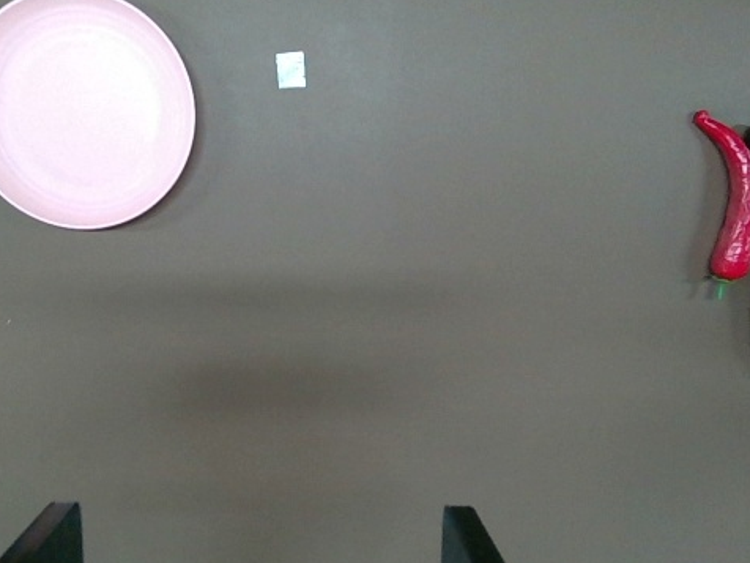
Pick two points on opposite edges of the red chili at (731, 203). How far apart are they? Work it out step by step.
True size ≈ 14.0 cm
Edges: (722, 124), (740, 276)
Size in pixels = √((740 − 722)² + (276 − 124)²) = 153 px
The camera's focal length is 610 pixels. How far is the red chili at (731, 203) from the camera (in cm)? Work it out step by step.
Depth = focal length × true size / size in pixels = 610 × 14.0 / 153 = 55.8 cm
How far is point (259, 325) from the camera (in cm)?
57.7
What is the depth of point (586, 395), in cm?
60.1
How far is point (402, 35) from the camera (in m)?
0.531
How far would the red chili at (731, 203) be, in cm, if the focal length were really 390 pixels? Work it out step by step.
Depth = focal length × true size / size in pixels = 390 × 14.0 / 153 = 35.7 cm
